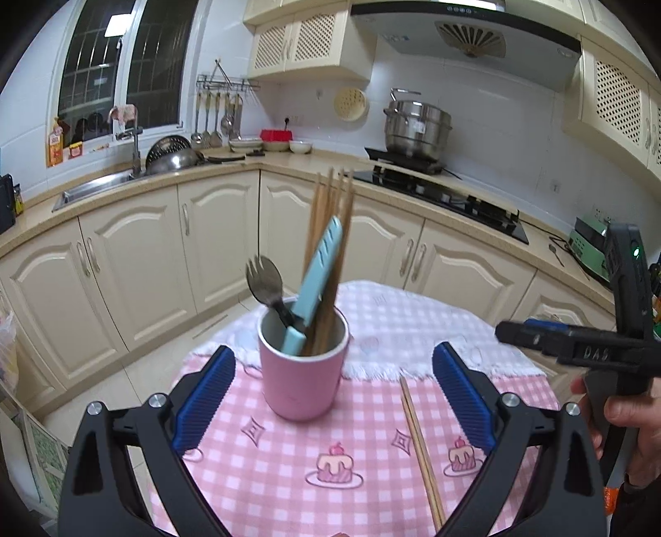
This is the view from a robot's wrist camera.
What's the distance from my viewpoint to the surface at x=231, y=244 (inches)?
approx. 46 in
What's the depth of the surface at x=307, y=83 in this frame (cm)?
approx. 134 cm
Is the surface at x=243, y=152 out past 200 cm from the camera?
no
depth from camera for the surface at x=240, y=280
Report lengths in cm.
approx. 134 cm
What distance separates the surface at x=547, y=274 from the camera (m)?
approx. 0.57 m
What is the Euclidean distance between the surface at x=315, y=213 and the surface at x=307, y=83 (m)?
approx. 1.66 m
